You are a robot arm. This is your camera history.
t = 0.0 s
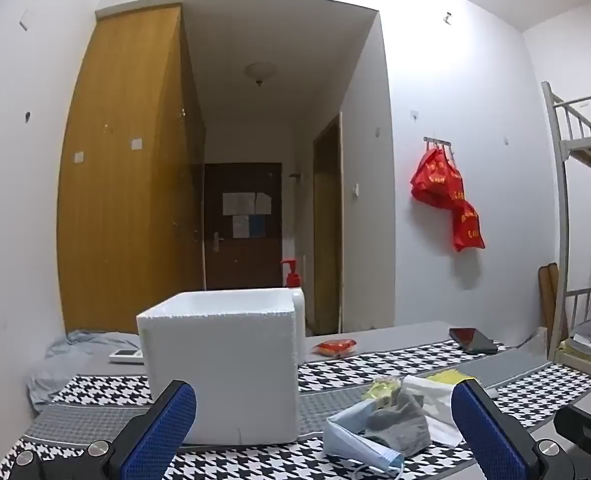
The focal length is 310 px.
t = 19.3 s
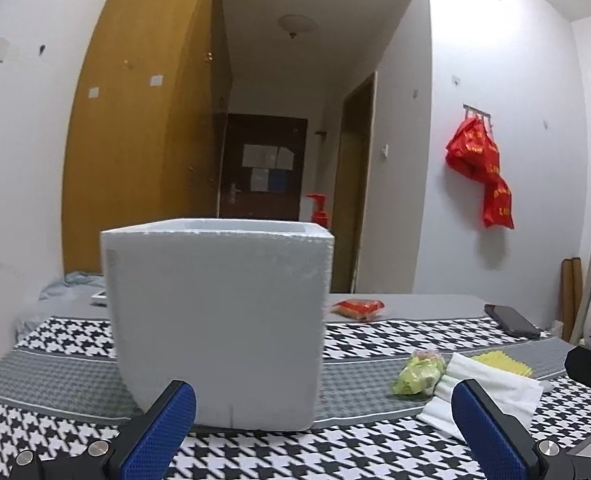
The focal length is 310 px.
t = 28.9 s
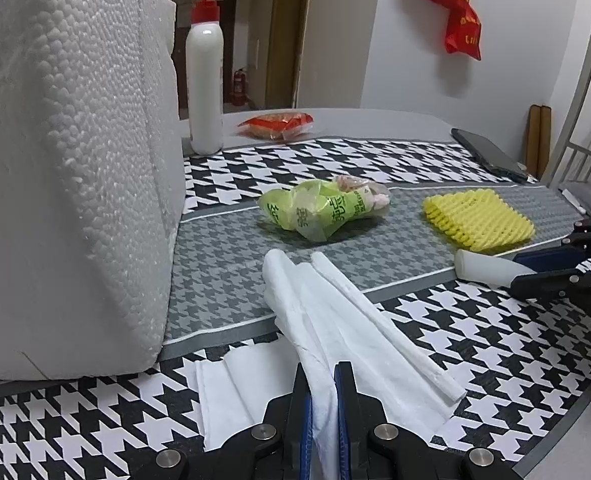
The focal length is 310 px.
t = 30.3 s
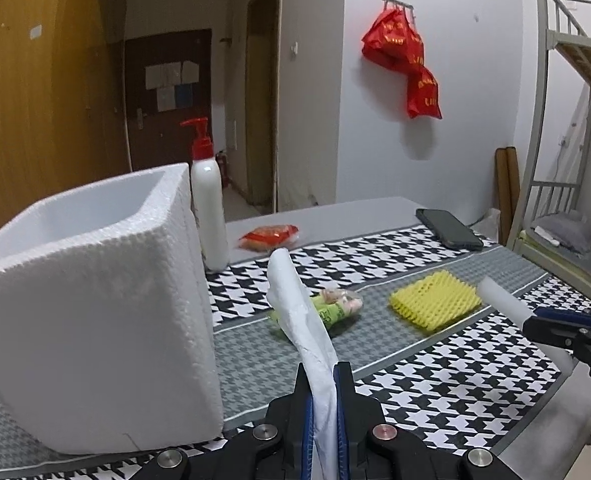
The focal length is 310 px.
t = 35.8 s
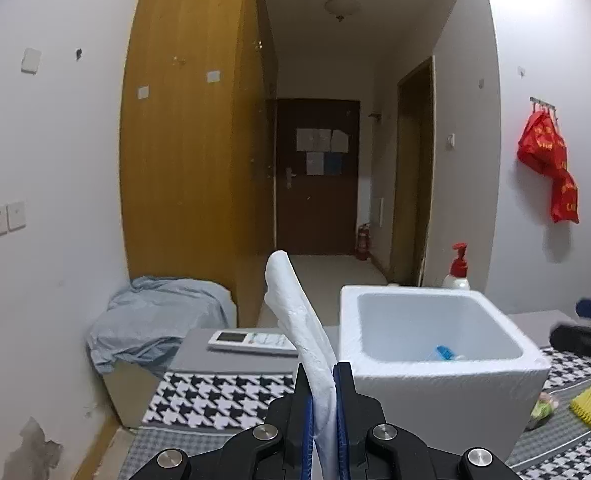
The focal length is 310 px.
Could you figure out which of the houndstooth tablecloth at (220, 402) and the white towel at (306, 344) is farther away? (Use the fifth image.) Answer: The houndstooth tablecloth
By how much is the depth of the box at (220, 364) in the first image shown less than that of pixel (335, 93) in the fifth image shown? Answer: 3348 millimeters
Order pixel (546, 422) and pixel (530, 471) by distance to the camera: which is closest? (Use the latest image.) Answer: Pixel (530, 471)
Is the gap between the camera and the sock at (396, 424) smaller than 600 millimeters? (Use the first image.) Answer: Yes
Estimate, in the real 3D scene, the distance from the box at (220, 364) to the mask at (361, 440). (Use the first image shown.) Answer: About 161 millimeters
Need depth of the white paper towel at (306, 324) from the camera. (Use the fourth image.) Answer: About 111 millimeters
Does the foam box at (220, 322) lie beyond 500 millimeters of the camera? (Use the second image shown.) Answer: No
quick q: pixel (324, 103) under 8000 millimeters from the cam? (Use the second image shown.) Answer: Yes
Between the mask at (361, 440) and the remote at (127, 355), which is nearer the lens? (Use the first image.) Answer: The mask
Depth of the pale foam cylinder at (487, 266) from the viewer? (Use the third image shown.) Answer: About 181 millimeters
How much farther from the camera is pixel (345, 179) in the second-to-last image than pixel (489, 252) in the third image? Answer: 1296 millimeters
